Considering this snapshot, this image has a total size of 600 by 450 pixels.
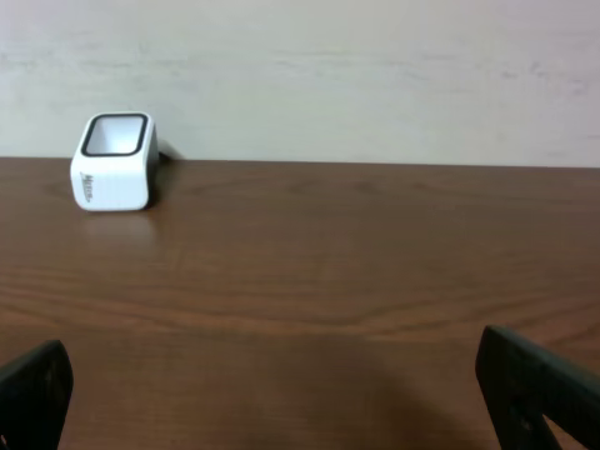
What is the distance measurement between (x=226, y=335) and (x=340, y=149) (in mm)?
366

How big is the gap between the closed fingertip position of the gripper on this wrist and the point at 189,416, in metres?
0.192

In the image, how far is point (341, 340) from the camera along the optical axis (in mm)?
317

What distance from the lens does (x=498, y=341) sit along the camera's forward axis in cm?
9.1

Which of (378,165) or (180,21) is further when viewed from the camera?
(378,165)

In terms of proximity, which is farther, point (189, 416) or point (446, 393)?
point (446, 393)

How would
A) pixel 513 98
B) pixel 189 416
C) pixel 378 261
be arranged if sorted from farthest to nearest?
pixel 513 98 → pixel 378 261 → pixel 189 416

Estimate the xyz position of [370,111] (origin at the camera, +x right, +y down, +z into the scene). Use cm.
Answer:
(9.6, -15.7, 57.2)

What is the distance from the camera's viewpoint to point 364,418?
0.262m

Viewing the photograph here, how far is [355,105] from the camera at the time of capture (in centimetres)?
56.6

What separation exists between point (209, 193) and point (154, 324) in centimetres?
23.0

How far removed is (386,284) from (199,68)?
376 millimetres

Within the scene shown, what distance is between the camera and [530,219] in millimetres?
489

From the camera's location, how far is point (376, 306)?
0.351 meters

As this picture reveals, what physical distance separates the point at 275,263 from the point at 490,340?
0.309m

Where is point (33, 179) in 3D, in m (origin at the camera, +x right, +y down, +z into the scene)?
(-0.373, -0.064, 0.533)

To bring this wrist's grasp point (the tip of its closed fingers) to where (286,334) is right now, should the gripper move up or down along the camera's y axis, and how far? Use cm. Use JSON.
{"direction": "down", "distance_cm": 5.1}

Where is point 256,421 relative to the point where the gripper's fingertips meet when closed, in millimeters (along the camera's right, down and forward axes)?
(-19, 90, 160)

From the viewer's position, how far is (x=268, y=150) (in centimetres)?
59.9

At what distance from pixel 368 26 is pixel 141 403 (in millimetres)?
485

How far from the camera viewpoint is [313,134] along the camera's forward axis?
0.586 m

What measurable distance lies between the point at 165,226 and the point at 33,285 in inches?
5.63

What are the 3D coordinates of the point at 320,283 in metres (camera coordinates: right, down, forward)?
(0.018, 0.053, 0.373)

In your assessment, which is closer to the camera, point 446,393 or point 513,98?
point 446,393

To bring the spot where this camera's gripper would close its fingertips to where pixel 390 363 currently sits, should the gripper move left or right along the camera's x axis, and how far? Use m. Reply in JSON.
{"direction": "right", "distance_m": 0.074}

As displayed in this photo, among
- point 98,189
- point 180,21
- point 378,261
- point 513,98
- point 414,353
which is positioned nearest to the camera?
point 414,353

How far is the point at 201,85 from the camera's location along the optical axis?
0.548 meters
